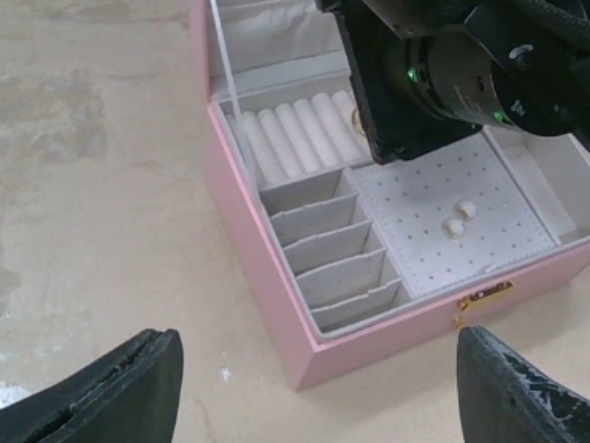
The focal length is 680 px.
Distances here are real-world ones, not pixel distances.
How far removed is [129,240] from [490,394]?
1.244 feet

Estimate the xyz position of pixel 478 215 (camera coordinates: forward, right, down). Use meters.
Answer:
(0.421, 0.116, -0.004)

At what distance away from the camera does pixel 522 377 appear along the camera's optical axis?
106mm

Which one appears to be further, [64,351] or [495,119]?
[64,351]

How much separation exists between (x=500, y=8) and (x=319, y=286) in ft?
0.677

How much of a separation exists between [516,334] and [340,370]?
13.6cm

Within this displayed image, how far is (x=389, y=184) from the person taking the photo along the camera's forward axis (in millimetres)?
424

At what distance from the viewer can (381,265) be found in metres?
0.402

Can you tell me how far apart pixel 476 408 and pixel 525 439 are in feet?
0.109

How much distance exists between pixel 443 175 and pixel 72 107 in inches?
10.70

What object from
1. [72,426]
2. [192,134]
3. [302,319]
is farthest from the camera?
[192,134]

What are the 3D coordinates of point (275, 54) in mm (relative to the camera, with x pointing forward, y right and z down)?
(441, -12, -107)

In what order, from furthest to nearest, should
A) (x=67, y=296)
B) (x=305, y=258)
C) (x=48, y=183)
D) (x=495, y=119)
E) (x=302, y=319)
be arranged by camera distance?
(x=48, y=183)
(x=67, y=296)
(x=305, y=258)
(x=302, y=319)
(x=495, y=119)

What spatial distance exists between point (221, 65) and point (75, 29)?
0.605 ft

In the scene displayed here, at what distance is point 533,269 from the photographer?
408 millimetres

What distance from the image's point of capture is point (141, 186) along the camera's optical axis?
1.588ft

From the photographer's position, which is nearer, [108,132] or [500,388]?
[500,388]

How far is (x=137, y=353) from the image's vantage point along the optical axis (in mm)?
124

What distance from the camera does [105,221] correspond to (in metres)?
0.467

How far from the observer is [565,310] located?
0.483 m

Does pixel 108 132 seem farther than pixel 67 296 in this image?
Yes

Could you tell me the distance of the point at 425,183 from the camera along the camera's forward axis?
428 millimetres

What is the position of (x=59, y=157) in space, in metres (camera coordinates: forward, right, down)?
(0.487, -0.162, -0.044)
